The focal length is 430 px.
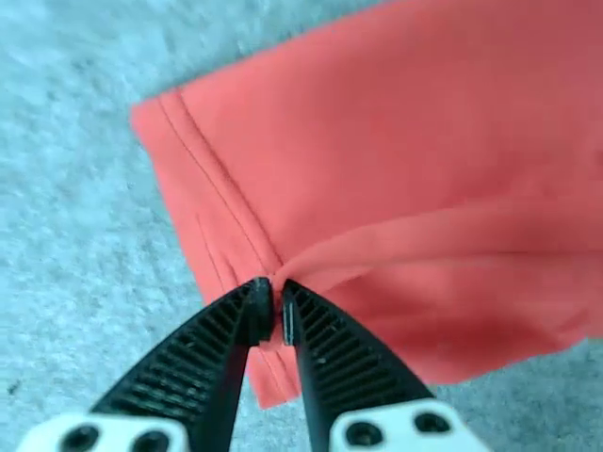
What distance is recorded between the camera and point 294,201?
0.520 ft

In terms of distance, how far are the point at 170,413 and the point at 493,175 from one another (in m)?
0.131

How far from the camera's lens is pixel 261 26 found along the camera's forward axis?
14.5 centimetres

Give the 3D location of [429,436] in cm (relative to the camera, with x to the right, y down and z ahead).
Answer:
(2.3, 3.6, 7.2)

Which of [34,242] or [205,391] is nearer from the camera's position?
[205,391]

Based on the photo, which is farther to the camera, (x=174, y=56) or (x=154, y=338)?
(x=154, y=338)

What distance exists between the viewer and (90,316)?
0.184 m

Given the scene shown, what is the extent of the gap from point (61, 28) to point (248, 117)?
0.068m

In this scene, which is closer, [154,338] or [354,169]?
[354,169]

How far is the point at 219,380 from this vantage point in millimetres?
87

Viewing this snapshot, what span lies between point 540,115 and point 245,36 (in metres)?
0.106

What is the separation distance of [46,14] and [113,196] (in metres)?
0.065

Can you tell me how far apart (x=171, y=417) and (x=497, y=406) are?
0.577ft

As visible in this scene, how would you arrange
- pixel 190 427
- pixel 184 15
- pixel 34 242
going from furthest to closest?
pixel 34 242 → pixel 184 15 → pixel 190 427

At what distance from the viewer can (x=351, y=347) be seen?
0.097 meters

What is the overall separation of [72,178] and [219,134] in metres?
0.059

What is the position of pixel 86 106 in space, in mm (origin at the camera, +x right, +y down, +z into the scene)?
(-72, -41, 152)

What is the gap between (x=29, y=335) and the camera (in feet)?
0.619

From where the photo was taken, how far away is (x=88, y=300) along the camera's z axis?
0.596 feet

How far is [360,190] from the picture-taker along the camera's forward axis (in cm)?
15.7

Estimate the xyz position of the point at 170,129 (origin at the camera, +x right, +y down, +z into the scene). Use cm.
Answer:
(-4.3, -3.3, 15.5)

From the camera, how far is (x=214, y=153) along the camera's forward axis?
0.158m

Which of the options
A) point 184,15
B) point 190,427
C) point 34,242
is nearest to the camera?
point 190,427
